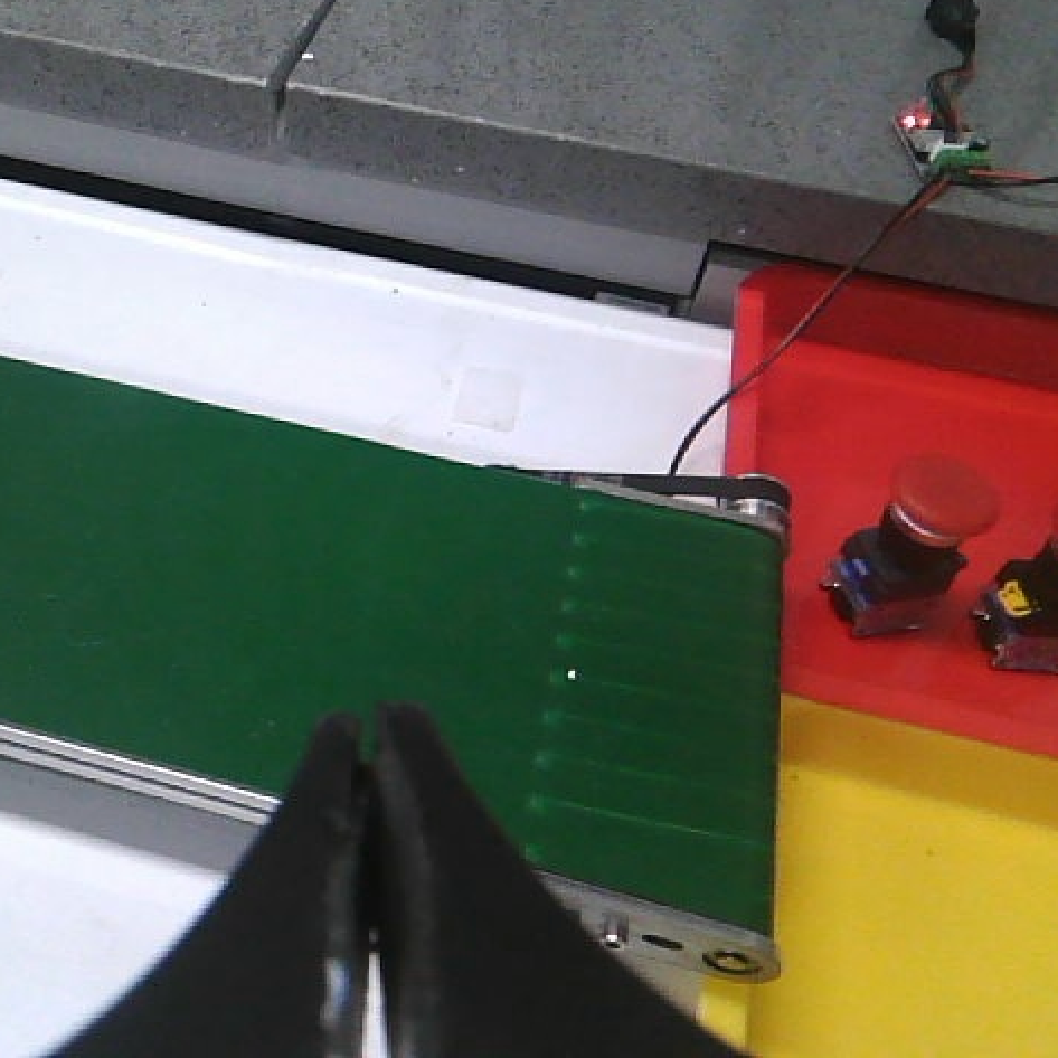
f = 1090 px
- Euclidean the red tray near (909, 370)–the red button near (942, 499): 0.168 m
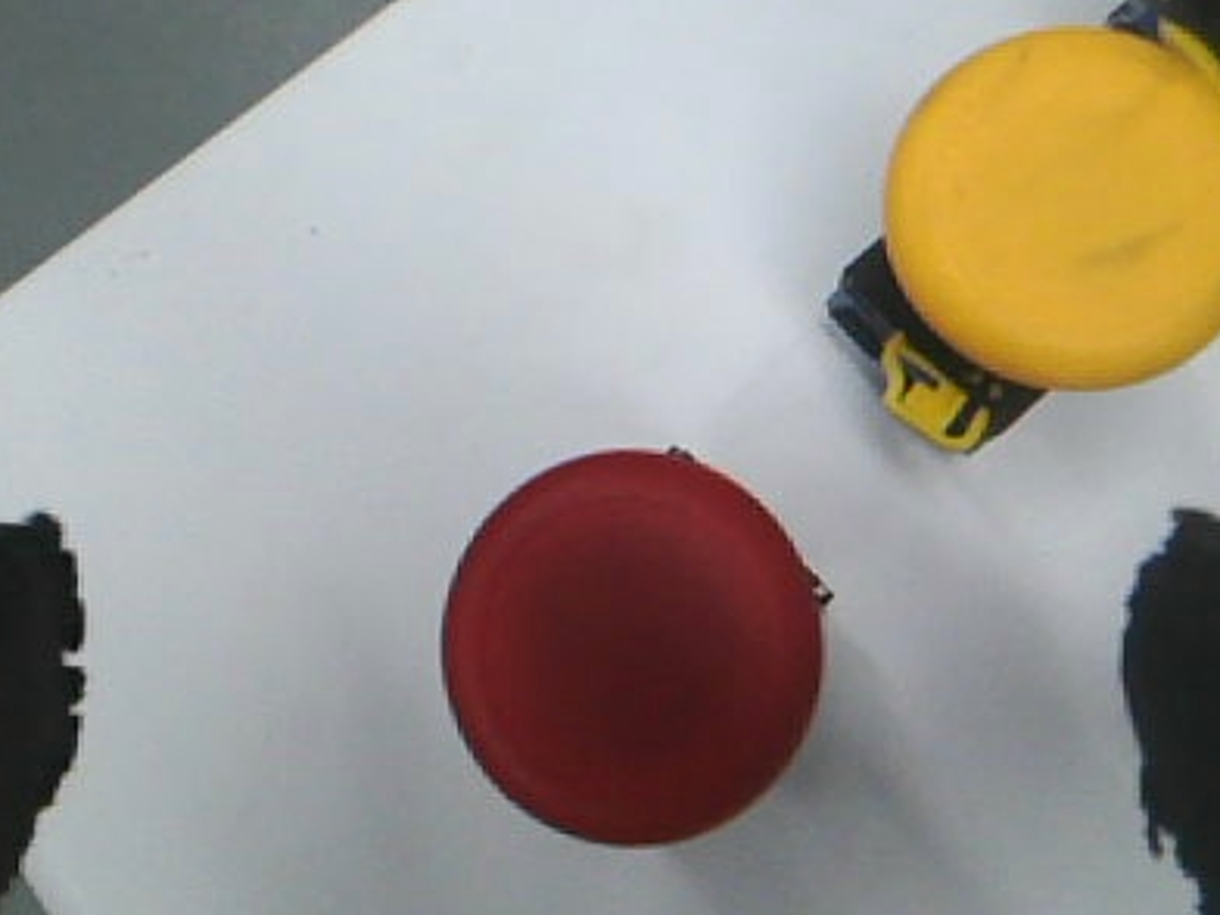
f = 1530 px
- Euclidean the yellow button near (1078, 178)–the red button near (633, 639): 0.065 m
